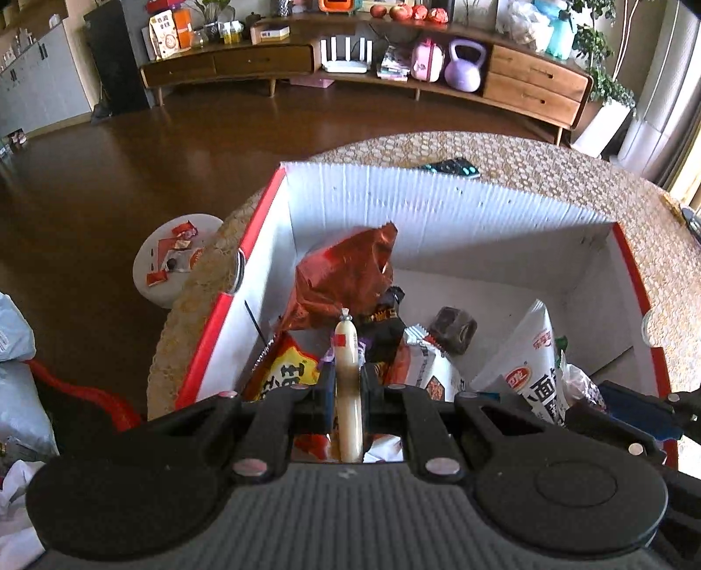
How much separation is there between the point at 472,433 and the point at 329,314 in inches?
5.83

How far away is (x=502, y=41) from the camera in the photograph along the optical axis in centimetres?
104.6

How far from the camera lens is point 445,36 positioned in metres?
1.152

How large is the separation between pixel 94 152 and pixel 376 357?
2.242 meters

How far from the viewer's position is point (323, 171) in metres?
0.227

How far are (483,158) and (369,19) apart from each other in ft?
4.216

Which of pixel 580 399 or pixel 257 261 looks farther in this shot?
pixel 257 261

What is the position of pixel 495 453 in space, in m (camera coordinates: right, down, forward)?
(0.032, 0.034, 0.059)

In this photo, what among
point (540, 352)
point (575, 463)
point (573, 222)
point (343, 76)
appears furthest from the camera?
point (343, 76)

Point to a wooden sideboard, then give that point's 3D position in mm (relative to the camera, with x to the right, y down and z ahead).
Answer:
(438, 66), at (437, -1074, 1249)

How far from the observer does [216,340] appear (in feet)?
0.511

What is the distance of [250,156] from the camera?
129.3 centimetres

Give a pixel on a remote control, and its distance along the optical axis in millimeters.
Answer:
(451, 166), 371 millimeters

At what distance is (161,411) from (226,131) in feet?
5.103

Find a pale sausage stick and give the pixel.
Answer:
[347,350]

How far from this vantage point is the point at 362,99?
1.546 metres

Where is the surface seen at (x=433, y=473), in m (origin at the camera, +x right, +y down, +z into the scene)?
(0.017, 0.035, 0.056)

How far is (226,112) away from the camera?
1.530 metres

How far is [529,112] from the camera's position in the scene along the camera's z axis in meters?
1.262

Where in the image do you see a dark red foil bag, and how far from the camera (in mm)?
(347,276), 207 mm

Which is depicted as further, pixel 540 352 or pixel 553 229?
pixel 553 229
